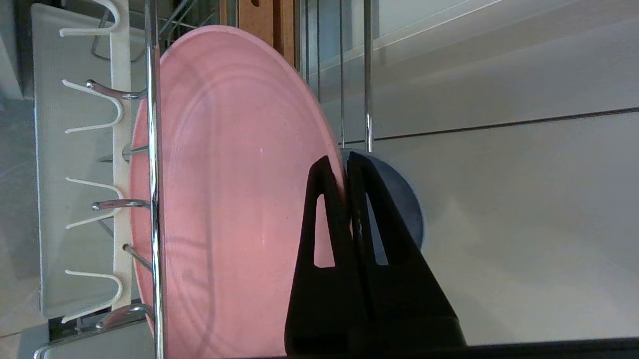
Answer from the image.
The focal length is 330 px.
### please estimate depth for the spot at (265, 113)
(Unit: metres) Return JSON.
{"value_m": 0.172}

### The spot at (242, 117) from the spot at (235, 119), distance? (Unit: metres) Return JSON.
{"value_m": 0.006}

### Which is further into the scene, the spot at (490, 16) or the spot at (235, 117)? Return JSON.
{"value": "spot at (490, 16)"}

